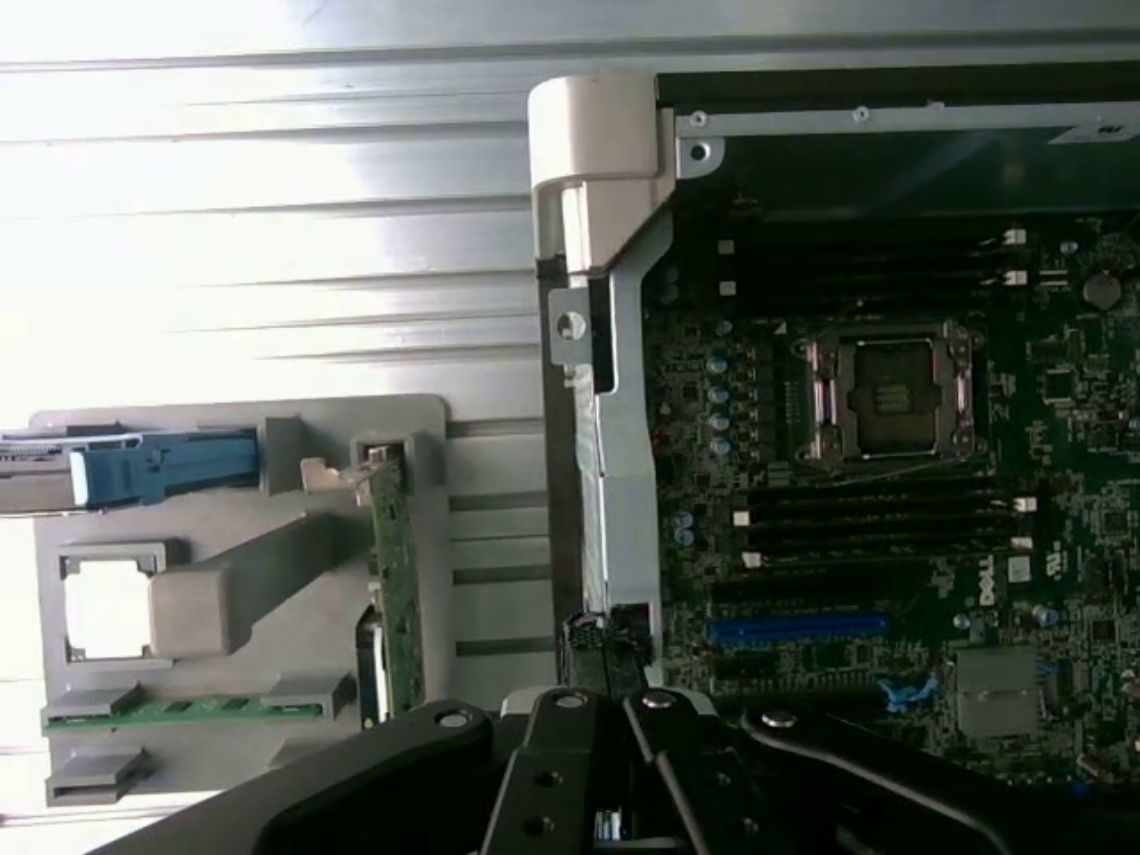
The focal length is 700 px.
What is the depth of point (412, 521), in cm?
37.4
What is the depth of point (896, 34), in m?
0.37
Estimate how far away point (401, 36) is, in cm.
36.8
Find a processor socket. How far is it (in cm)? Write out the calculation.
Position in the image: (893, 383)
Edge pixels: (811, 398), (971, 392)
Size in the image = sqrt((971 - 811)^2 + (398 - 392)^2) = 160 px
Actual size: about 8.5 cm
Distance from the camera = focal length * actual size / size in the image = 700 * 8.5 / 160 = 37.2 cm
